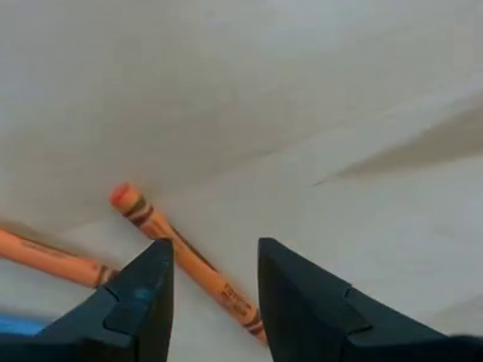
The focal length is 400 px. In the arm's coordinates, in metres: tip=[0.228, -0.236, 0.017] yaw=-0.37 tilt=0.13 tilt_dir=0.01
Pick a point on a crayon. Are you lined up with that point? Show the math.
Crayon: at (135, 209)
Where the gripper would land: (201, 219)
Offset right in the image ≈ -0.023 m
Offset up in the image ≈ 0.006 m
Image right, in the arm's axes = (cos(yaw), sin(yaw)) = (cos(-0.37), sin(-0.37)) = (0.932, -0.362)
Image up, in the arm's axes = (-sin(yaw), cos(yaw)) = (0.362, 0.932)
Move = offset right · image right + offset up · image up = -0.023 · (0.932, -0.362) + 0.006 · (0.362, 0.932) = (-0.019, 0.014) m
Goal = tip + move = (0.228, -0.236) + (-0.019, 0.014) = (0.209, -0.222) m
Distance to move = √((-0.019)² + 0.014²) = 0.024 m
Lined up (within 0.02 m)? 0.024 ≥ 0.02, so no
